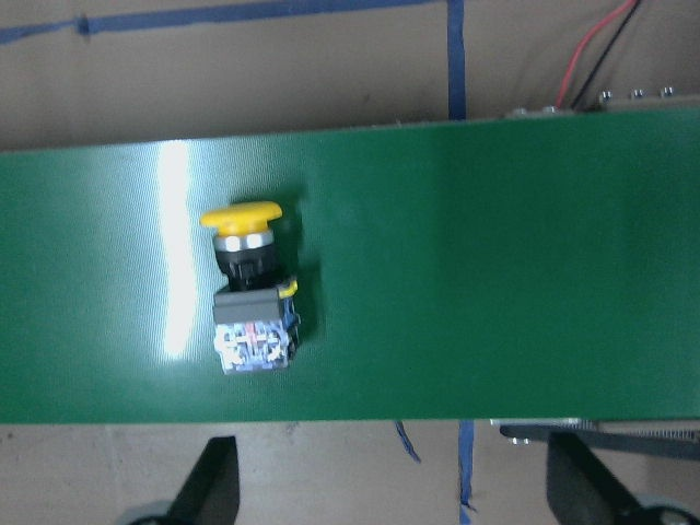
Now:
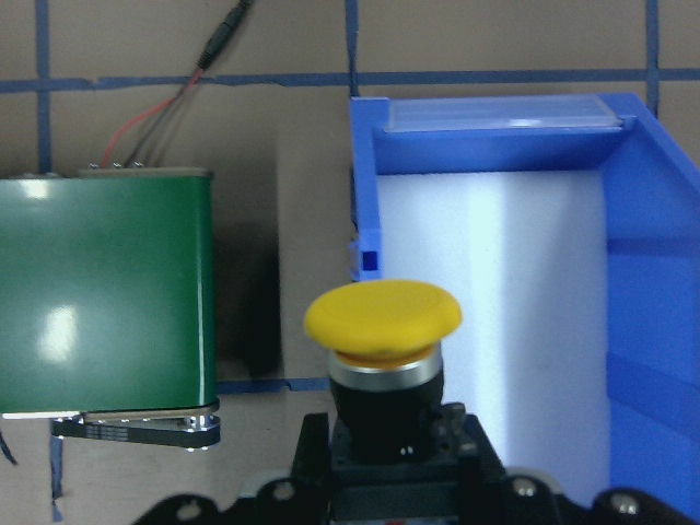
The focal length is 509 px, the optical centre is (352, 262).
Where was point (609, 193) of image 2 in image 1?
out of view
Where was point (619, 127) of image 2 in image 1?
out of view
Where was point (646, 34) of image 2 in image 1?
out of view
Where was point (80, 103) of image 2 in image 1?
[506, 14]
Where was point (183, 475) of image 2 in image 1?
hidden
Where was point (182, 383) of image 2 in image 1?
out of view
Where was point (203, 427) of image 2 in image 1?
out of view
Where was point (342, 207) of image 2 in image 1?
out of view
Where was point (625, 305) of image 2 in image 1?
out of view
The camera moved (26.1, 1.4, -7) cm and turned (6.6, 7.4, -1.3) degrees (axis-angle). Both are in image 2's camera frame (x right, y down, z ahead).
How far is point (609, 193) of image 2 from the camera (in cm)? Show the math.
Match in image 1: out of view, so can't triangulate
Depth by eye ≈ 36.8 cm
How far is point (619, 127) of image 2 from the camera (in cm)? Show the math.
Match in image 1: out of view, so can't triangulate
Depth by eye ≈ 33.8 cm
